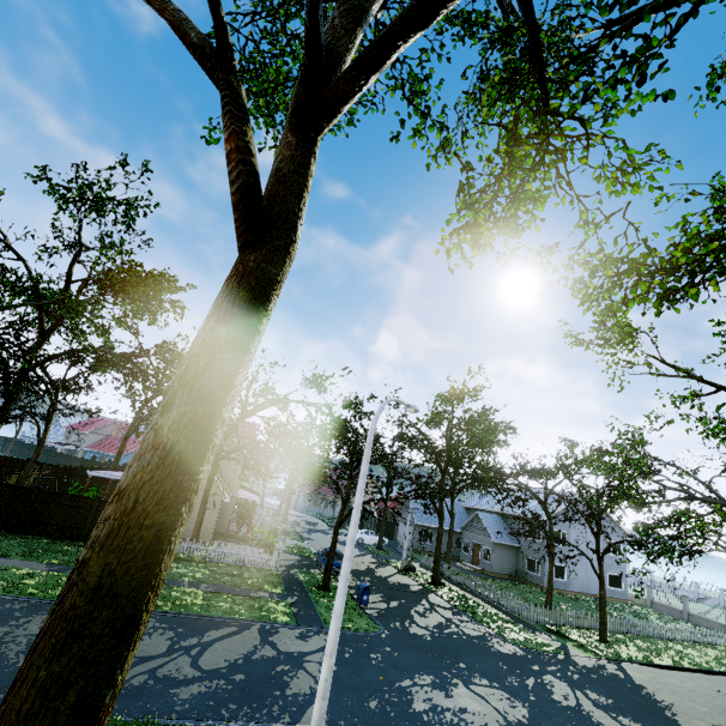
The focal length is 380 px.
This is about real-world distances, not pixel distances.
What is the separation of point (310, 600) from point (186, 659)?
29.6 ft

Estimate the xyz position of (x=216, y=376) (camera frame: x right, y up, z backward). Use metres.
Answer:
(-2.08, -0.19, -5.50)

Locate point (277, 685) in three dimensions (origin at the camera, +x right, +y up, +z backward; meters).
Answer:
(-2.50, -9.46, -11.53)

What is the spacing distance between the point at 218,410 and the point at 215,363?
66 cm

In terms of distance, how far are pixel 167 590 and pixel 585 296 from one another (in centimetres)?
1986

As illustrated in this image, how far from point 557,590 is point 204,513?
3263 cm

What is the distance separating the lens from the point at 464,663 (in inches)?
627

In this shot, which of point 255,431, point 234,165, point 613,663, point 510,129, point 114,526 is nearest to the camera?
point 114,526

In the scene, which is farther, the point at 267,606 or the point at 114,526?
the point at 267,606

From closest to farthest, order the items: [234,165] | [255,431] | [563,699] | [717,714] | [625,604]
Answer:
1. [234,165]
2. [563,699]
3. [717,714]
4. [255,431]
5. [625,604]

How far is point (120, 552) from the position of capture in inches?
179

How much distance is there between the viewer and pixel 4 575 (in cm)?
1542

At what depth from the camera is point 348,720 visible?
10500 mm

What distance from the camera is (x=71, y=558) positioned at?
1894cm

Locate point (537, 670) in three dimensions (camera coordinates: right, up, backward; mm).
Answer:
(7524, -13214, -16683)

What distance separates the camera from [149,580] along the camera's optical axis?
467cm

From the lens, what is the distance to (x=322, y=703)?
28.9ft

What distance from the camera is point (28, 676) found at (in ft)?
13.4

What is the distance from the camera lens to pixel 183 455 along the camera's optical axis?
510cm

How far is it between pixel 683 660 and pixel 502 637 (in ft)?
38.8

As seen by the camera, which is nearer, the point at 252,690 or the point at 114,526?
the point at 114,526

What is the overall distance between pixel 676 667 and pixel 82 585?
29.8 m
